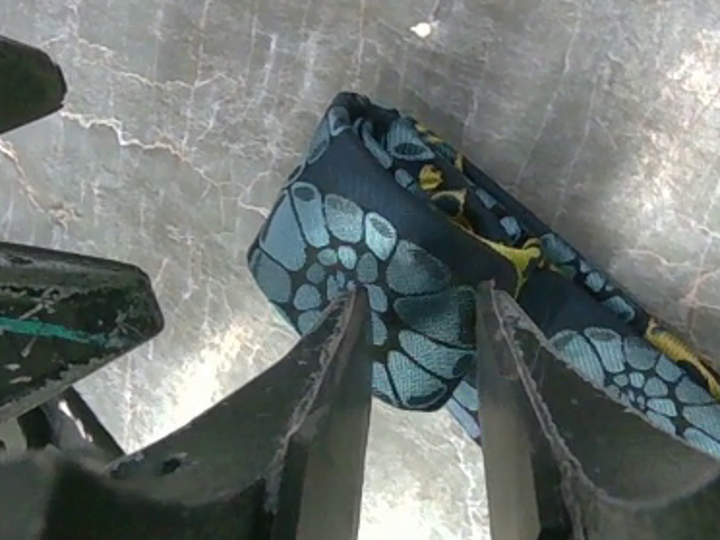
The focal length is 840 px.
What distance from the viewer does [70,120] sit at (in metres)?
0.268

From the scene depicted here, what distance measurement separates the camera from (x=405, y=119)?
0.178 meters

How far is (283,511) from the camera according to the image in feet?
0.222

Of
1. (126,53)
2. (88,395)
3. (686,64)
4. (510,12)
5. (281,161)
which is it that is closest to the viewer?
(686,64)

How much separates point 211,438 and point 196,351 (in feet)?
0.526

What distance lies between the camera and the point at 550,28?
0.171 meters

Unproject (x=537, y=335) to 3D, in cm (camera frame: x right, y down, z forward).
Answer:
(2.6, 0.9, 11.9)

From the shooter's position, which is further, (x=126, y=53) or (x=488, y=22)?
(x=126, y=53)

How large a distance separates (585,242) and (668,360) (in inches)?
1.21

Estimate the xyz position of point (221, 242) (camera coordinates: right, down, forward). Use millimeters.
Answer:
(-37, -8, 234)

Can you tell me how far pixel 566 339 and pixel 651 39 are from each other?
0.203ft

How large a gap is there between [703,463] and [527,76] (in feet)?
0.382

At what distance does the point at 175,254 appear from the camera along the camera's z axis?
0.245 metres

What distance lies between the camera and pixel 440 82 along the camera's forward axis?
7.39 inches

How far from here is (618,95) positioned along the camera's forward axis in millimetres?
164

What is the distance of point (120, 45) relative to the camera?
0.250 m

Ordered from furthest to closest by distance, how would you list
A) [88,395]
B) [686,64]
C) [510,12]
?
[88,395], [510,12], [686,64]

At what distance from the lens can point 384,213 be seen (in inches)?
6.04

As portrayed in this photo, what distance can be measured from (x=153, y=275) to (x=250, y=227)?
4.2cm

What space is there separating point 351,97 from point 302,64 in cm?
4.4

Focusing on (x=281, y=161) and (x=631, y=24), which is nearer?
(x=631, y=24)

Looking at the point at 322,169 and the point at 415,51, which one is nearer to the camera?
the point at 322,169

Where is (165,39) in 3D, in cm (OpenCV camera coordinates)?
(-5.5, -6.6, 23.9)
